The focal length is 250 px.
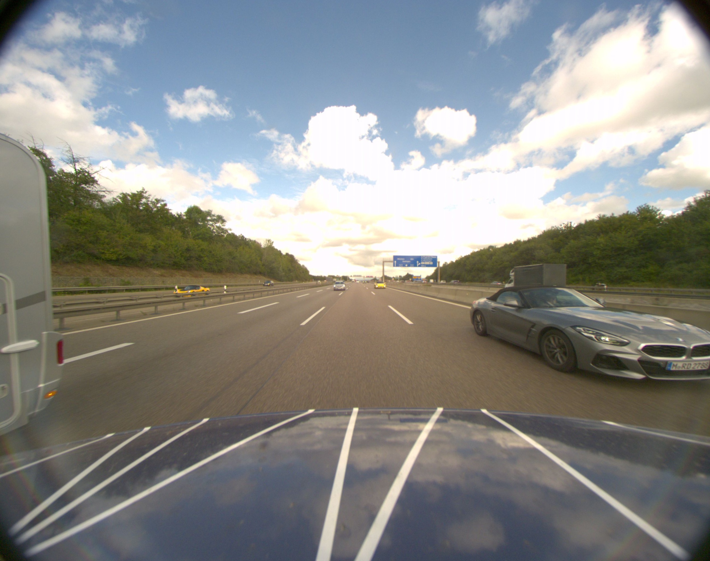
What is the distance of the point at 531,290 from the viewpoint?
27.9 metres

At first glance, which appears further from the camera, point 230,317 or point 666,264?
point 666,264

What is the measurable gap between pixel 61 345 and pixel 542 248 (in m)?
89.8

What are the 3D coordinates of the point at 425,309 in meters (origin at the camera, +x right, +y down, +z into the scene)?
(3.92, 1.49, 14.06)

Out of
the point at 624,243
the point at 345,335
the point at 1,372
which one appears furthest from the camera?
the point at 624,243

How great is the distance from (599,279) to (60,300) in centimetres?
7138

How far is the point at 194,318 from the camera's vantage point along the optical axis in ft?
39.1

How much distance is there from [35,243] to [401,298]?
71.3ft

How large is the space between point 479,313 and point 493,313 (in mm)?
324

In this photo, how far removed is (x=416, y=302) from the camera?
60.7 feet

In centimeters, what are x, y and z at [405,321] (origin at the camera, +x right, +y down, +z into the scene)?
(201, 155, 1022)

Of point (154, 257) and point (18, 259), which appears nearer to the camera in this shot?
point (18, 259)

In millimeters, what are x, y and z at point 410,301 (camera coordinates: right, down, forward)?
(4183, 1421, 19201)

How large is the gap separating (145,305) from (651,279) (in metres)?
67.8

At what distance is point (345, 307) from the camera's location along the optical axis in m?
14.8

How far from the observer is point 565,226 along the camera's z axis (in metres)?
76.3

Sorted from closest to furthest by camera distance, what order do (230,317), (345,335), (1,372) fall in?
(1,372) → (345,335) → (230,317)

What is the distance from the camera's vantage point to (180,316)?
12.7 metres

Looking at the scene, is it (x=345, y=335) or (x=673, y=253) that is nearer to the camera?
(x=345, y=335)

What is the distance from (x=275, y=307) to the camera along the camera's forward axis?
51.7ft

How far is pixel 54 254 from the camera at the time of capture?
230cm

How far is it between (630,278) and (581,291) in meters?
35.3

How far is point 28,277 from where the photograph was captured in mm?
2106
